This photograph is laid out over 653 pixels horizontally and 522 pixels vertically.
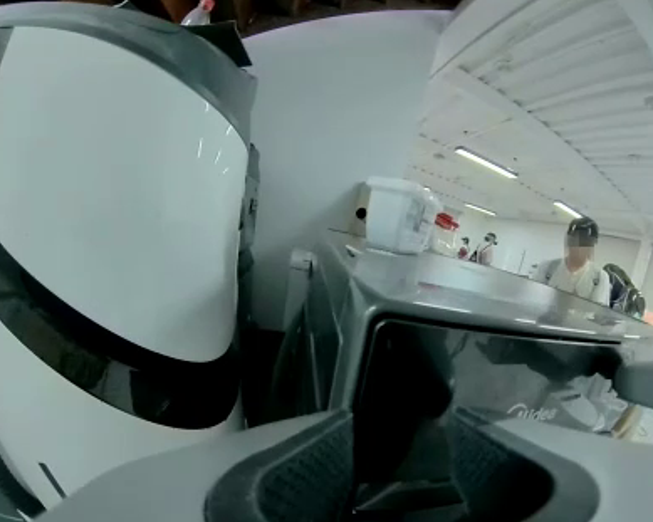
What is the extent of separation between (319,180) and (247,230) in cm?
58.2

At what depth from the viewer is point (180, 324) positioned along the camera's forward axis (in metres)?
0.265

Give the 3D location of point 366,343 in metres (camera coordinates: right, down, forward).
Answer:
(0.015, 0.032, 0.094)

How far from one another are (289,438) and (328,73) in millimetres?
1666

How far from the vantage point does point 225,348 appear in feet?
1.148

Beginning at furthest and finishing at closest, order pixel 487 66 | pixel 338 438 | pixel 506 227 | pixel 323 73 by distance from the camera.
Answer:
pixel 506 227
pixel 487 66
pixel 323 73
pixel 338 438

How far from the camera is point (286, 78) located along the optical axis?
127.6cm

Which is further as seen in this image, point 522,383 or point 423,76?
point 423,76

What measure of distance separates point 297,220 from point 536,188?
4.610 meters

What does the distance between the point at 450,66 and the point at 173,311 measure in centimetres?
240.4

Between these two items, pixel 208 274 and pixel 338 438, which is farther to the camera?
pixel 208 274

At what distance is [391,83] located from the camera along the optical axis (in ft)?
4.593

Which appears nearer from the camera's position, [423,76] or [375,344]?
[375,344]

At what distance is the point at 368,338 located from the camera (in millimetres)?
94

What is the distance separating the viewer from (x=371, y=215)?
35.6 cm

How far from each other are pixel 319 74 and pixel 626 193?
14.689 feet

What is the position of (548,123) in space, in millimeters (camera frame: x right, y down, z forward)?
(2246, -1625, 1923)

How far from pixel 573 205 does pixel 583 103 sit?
3278mm

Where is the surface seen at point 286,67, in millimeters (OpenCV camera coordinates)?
(-268, -1030, 1258)

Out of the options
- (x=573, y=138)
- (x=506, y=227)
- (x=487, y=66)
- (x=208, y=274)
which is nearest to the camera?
(x=208, y=274)

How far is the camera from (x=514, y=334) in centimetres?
8.5

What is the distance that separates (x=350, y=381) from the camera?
9.2cm

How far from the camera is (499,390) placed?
86 millimetres
